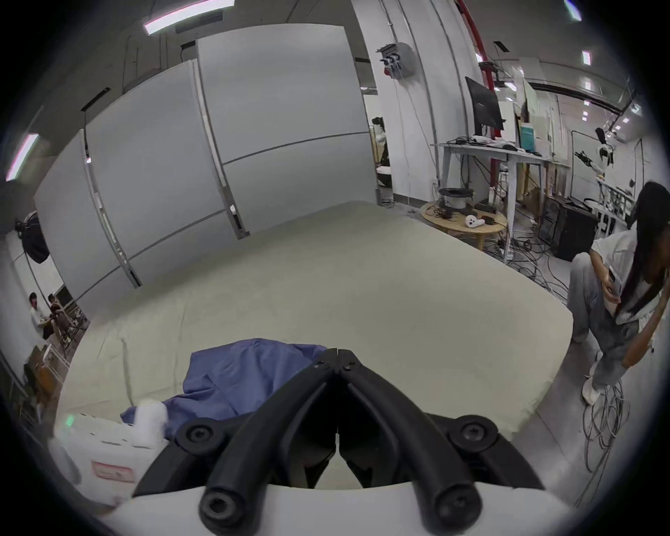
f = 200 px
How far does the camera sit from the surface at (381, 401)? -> Looks like 6.2 cm.
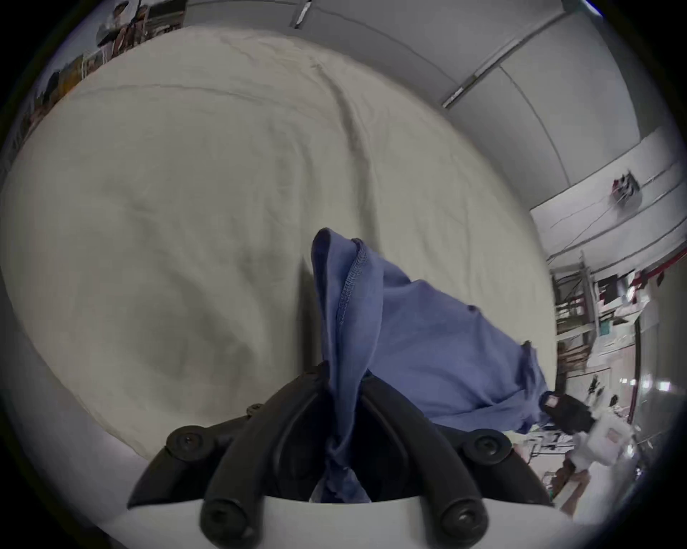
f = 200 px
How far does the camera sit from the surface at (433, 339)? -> Looks like 16.6 cm.
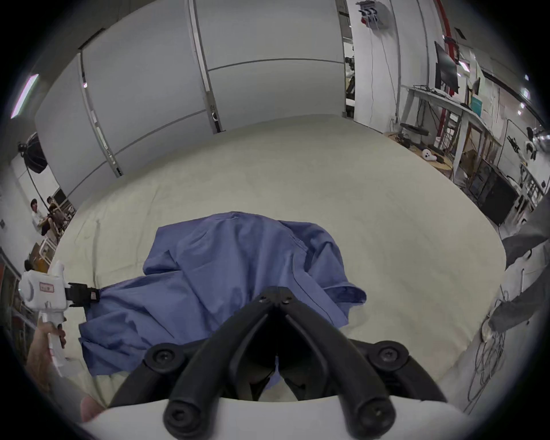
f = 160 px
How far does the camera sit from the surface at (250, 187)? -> Looks like 36.8 cm.
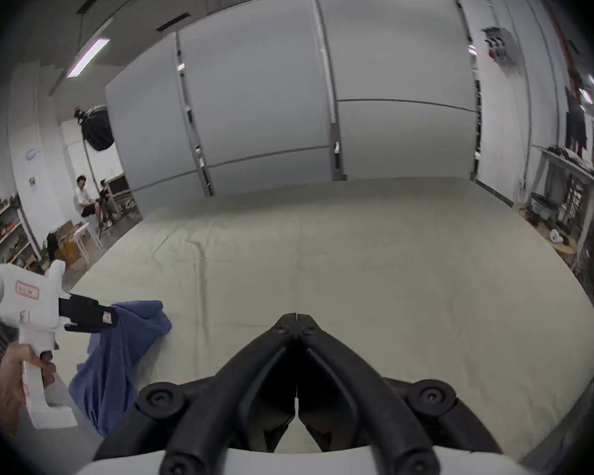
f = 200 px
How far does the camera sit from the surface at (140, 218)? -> Looks like 267.7 cm.
